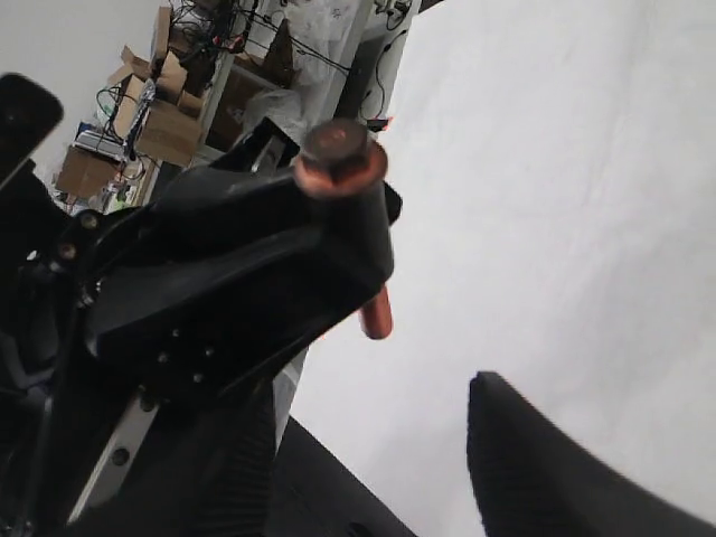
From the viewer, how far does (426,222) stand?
608 millimetres

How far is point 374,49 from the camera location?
2476 millimetres

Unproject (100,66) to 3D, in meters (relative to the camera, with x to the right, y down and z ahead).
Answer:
(-1.504, -1.018, 3.164)

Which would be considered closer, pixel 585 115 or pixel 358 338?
pixel 585 115

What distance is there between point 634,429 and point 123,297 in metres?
0.340

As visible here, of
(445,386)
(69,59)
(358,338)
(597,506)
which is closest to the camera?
(597,506)

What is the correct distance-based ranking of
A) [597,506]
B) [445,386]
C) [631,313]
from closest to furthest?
[597,506], [631,313], [445,386]

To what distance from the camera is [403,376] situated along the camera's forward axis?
568 millimetres

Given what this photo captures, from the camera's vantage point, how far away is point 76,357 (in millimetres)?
146

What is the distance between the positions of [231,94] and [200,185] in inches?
99.82

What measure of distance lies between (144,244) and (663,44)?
428 mm

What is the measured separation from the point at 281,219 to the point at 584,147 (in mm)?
396

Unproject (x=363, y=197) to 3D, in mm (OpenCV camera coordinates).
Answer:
(0, -10, 113)

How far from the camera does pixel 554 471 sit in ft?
0.272

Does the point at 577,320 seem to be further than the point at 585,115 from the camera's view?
No

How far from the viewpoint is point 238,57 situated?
2.523 metres

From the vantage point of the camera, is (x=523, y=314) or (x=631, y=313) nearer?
(x=631, y=313)

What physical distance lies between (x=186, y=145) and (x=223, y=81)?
0.310m

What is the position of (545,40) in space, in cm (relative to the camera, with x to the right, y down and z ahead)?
(17.5, -19.6, 53.3)

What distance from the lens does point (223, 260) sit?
4.91 inches

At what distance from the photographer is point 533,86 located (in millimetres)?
529

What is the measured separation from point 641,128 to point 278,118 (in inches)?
87.08

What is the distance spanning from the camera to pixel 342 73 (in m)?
2.367
